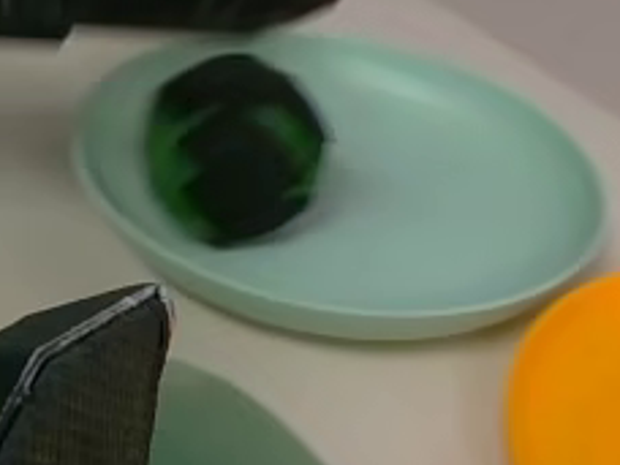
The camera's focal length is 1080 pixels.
The distance from the camera to the dark ball at [235, 145] is 14.8in.
The width of the dark ball at [235, 145] is 2.4in.
